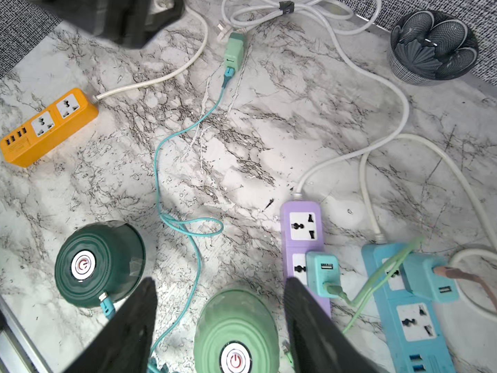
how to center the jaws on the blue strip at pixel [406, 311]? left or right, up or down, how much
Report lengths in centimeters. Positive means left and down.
-21.9, 18.3

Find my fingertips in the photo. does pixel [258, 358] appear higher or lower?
Lower.

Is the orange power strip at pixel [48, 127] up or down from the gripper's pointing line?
down

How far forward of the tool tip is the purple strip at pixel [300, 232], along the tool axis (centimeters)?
17.6

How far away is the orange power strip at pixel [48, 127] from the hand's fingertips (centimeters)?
43.2

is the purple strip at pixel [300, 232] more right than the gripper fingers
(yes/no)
Yes.

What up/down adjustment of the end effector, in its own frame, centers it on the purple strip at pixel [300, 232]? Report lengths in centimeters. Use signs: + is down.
13.0

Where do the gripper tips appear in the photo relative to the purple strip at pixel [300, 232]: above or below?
Below.

